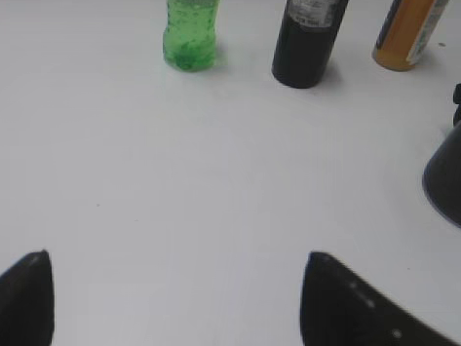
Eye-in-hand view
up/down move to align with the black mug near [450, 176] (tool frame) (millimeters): down: 70
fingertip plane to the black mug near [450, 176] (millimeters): 246
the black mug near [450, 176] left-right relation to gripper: right
